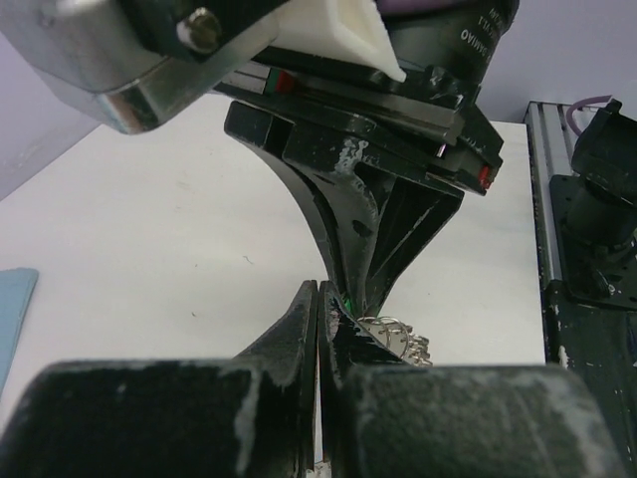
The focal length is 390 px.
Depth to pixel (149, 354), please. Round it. 36 cm.
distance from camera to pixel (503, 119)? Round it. 67 cm.
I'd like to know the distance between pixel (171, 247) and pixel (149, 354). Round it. 14 cm.
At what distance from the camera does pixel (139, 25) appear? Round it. 5 cm.
